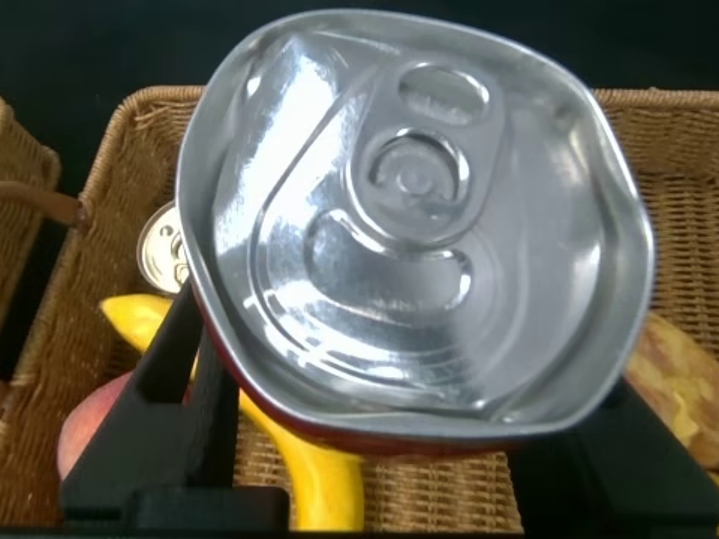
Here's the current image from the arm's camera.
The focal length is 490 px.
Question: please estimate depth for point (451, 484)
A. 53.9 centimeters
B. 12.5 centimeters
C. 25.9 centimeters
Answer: C

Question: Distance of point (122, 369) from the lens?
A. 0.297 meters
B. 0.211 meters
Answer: A

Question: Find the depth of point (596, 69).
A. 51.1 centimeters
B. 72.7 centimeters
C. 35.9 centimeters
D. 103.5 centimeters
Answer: C

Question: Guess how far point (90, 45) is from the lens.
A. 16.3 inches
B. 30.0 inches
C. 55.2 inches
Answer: A

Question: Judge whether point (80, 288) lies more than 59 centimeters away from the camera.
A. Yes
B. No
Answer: B

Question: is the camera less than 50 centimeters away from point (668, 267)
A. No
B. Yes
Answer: B

